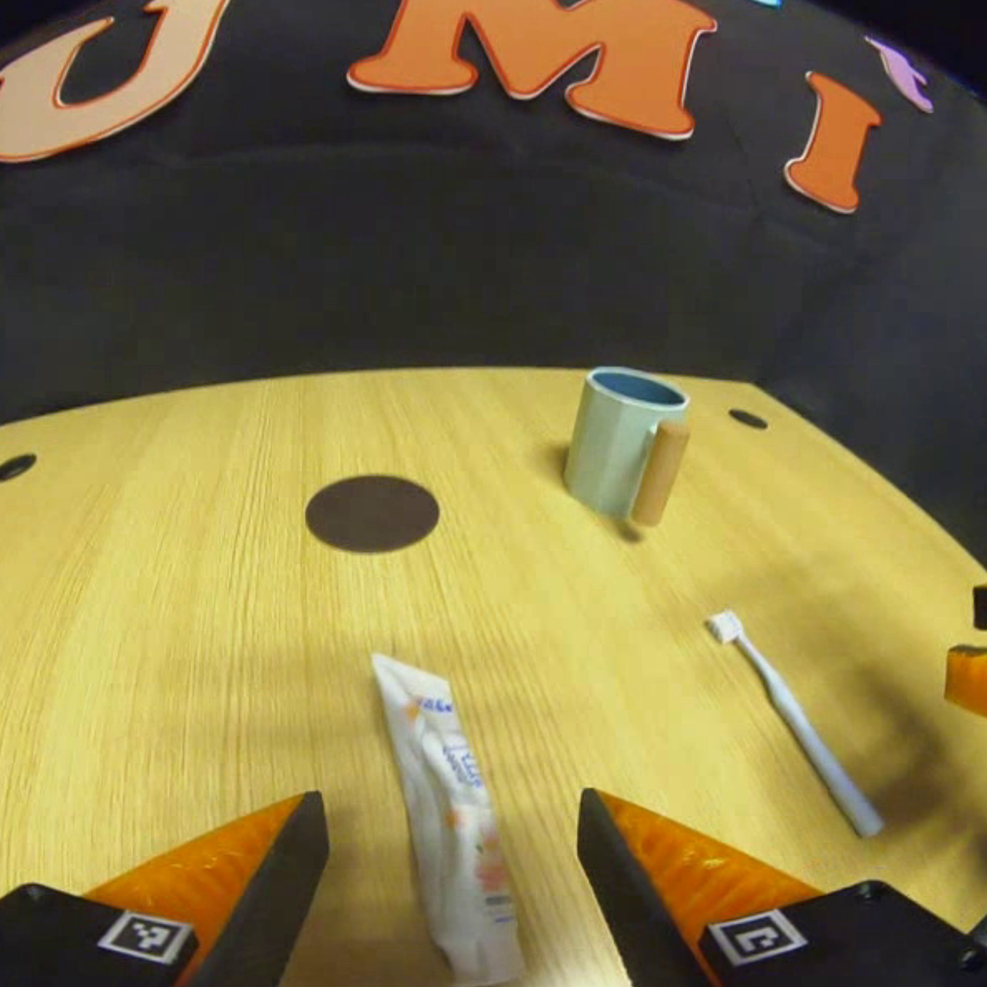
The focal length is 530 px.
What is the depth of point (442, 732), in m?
0.211
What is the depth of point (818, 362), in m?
0.509
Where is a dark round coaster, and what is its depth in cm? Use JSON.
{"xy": [370, 511], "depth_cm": 35.2}
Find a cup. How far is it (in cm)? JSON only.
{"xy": [629, 417], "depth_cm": 31.2}
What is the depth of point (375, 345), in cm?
54.1
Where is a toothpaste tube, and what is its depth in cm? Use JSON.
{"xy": [466, 898], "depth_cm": 15.6}
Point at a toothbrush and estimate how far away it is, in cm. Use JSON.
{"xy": [725, 624], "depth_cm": 27.7}
